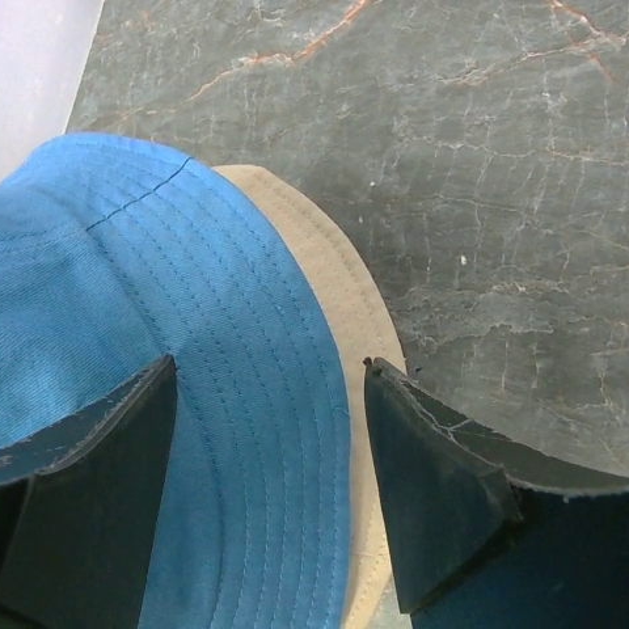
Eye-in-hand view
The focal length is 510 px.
Does nudging the beige brim at (341,281) on its right side, as the camera sees it, move it farther or closer, relative to the blue hat at (11,300)?
[1] closer
[2] farther
Answer: [1]
If a tool sits on the right side of the blue hat at (11,300) in the camera's view and pushes it sideways, will the blue hat at (11,300) move away from the gripper?
[1] yes
[2] no
Answer: [1]
